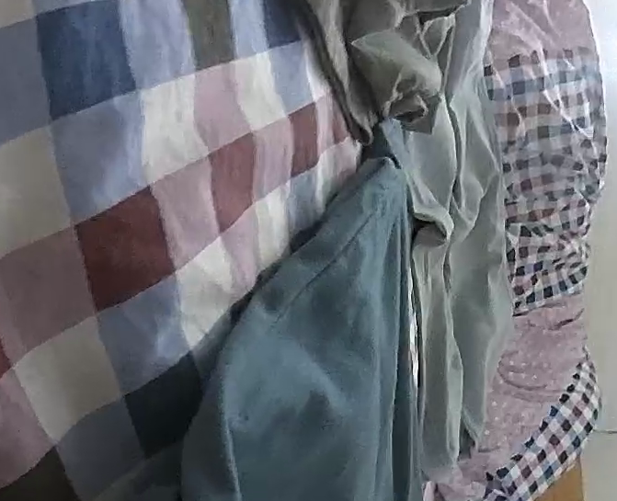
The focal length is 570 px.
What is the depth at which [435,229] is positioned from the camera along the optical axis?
593mm

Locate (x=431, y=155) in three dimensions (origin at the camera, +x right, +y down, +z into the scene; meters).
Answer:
(0.133, -0.108, 0.612)

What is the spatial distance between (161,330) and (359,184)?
13.0 cm

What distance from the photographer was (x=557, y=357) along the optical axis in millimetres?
1152

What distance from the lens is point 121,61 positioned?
12.7cm

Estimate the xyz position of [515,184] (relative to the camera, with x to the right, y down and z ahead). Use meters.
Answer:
(0.374, -0.135, 0.995)

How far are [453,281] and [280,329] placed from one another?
735 millimetres

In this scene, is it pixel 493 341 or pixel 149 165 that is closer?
pixel 149 165

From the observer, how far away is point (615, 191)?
1.402 meters

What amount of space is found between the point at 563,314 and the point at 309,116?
114.9 centimetres

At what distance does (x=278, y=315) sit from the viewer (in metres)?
0.184

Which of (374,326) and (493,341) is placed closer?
(374,326)

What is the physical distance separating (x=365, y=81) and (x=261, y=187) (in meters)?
0.113

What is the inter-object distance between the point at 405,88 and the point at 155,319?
0.200 m

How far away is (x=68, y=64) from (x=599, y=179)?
1.229 metres

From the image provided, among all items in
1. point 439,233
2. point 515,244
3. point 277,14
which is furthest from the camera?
point 515,244

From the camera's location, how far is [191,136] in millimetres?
153

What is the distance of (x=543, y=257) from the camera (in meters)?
1.092

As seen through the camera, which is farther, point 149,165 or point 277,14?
point 277,14

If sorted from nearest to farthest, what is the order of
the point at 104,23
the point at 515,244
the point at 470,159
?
the point at 104,23, the point at 470,159, the point at 515,244

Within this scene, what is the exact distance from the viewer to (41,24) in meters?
0.108

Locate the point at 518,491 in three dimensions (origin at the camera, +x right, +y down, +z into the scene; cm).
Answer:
(42.2, 46.1, 99.6)

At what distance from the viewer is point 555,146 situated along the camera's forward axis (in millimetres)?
960
